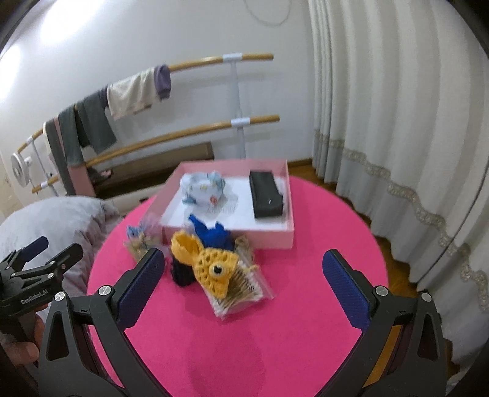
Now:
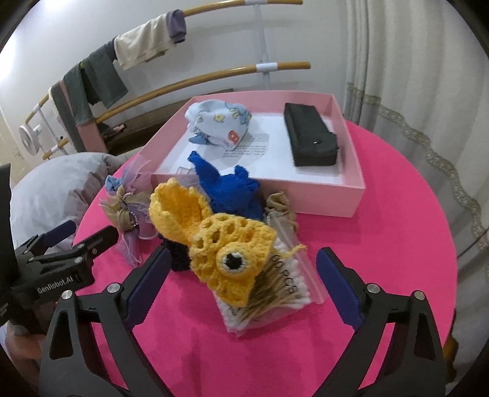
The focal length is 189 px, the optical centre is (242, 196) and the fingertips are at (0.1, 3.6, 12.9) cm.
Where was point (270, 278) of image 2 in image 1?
[238, 283]
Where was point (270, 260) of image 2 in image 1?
[237, 273]
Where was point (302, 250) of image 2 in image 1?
[256, 268]
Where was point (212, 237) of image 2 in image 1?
[206, 259]
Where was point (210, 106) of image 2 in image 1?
[196, 178]
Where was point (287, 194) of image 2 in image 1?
[247, 237]
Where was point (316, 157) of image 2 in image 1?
[269, 211]
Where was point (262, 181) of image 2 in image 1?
[231, 231]
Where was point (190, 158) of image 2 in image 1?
[190, 218]
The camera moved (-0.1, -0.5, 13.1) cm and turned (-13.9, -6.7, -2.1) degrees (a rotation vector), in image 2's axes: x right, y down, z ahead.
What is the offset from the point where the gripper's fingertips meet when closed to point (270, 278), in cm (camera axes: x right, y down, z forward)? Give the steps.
In image 1: (238, 283)
Lens distortion: too large to triangulate
Estimated depth ~ 13.5 cm
Right of the camera ~ 2.2 cm
Down from the camera ~ 6.3 cm
From the fingertips = (right, down, depth) - fingertips = (2.2, 6.3, 13.5) - (0.1, 3.6, 12.9) = (2.1, 2.7, 0.6) cm
Is that point where the fingertips would close? no
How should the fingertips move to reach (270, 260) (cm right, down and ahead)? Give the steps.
In image 1: (237, 273)
Lens distortion: too large to triangulate
Estimated depth ~ 13.9 cm
Right of the camera ~ 2.2 cm
Down from the camera ~ 4.9 cm
From the fingertips = (right, down, depth) - fingertips = (2.2, 4.9, 13.9) - (0.1, 3.6, 12.9) = (2.1, 1.3, 1.0) cm
Is that point where the fingertips would close? maybe
